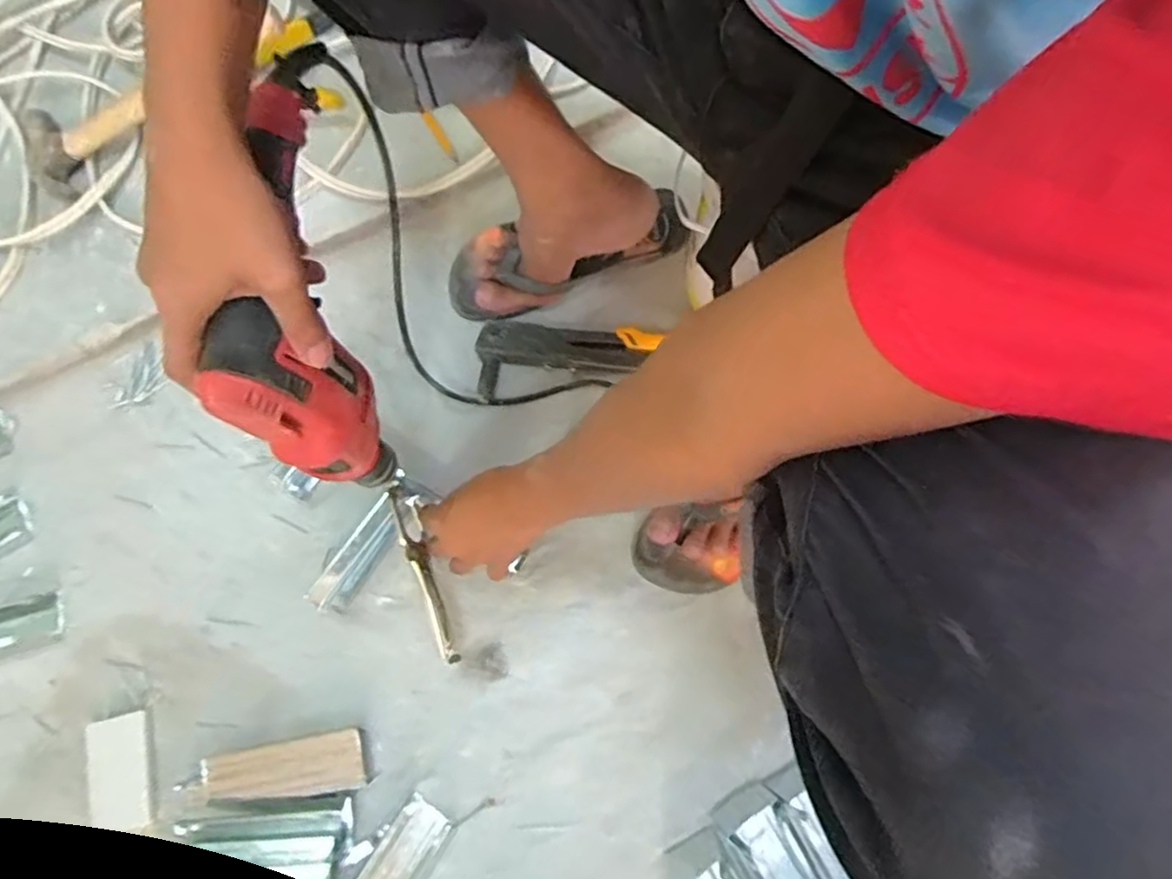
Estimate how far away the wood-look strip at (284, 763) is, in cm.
60.0
